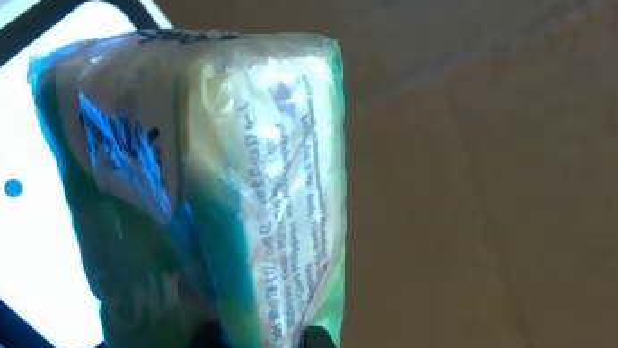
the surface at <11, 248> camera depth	121 millimetres
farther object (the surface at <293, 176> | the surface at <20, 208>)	The surface at <20, 208>
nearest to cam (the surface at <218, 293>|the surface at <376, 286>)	The surface at <218, 293>
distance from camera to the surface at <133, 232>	89 millimetres
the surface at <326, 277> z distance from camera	87 millimetres
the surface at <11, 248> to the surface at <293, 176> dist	77 millimetres
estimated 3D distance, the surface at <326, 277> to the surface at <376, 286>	180 millimetres
